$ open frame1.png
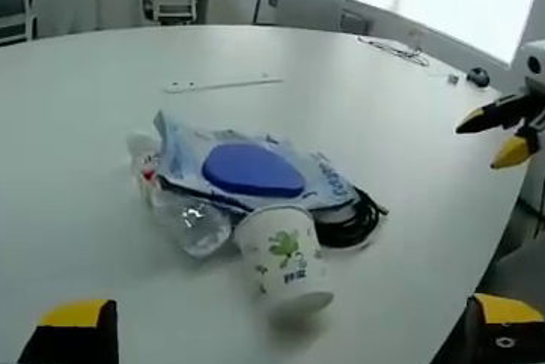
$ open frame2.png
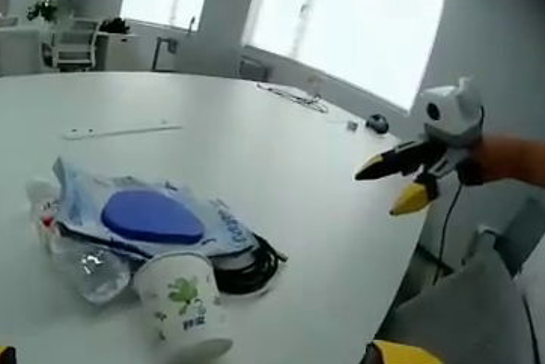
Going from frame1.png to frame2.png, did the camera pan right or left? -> Right
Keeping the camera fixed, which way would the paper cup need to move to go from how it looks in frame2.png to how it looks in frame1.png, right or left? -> Right
